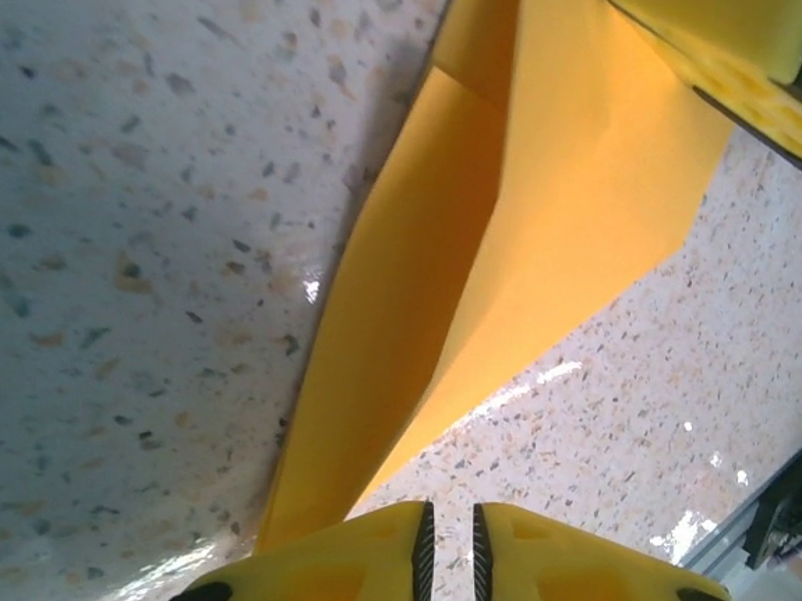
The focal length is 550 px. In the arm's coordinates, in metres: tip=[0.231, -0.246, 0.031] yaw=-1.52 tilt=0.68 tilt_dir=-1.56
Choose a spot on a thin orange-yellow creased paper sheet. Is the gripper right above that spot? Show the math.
Thin orange-yellow creased paper sheet: at (550, 166)
Where the gripper would land: (387, 461)
Error right in the picture: about 0.040 m
Error up in the picture: about 0.052 m
Picture right, in the arm's axes = (cos(yaw), sin(yaw)) = (cos(-1.52), sin(-1.52)) = (0.051, -0.999)
Picture up, in the arm's axes = (-sin(yaw), cos(yaw)) = (0.999, 0.051)
Move = error right * picture right + error up * picture up = 0.040 * (0.051, -0.999) + 0.052 * (0.999, 0.051) = (0.054, -0.037) m
Target = tip + move = (0.231, -0.246) + (0.054, -0.037) = (0.285, -0.283) m
Distance to move = sqrt(0.054^2 + (-0.037)^2) = 0.065 m
Lined up (within 0.02 m)? 0.065 >= 0.02, so no
